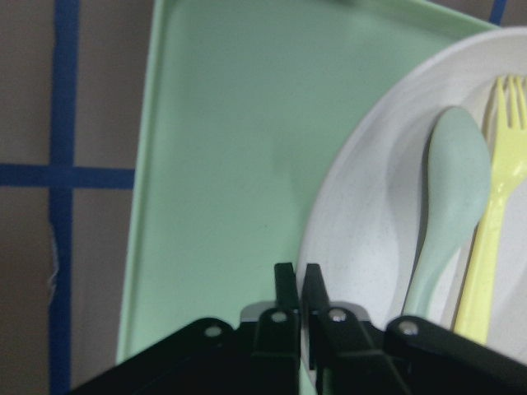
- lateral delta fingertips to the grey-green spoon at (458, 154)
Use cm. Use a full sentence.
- The lateral move that lines the hand up with the grey-green spoon at (458, 154) is 7.1cm to the right.
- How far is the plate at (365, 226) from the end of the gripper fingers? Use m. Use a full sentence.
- The plate at (365, 226) is located 0.044m from the end effector's fingertips.
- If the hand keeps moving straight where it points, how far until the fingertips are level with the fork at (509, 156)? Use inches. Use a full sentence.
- Ignoring sideways offset, the fork at (509, 156) is ahead of the fingertips along the gripper's axis by 1.3in.
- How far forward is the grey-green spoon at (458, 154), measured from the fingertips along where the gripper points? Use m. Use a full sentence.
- To be level with the grey-green spoon at (458, 154), the gripper must still advance 0.024m.
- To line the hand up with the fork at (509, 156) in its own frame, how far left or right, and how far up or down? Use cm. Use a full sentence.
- The in-plane displacement from the gripper axis to the fork at (509, 156) amounts to 10.0cm to the right and 5.2cm up.
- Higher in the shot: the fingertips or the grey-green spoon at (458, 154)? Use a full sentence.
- In the shot, the grey-green spoon at (458, 154) appears higher than the fingertips.
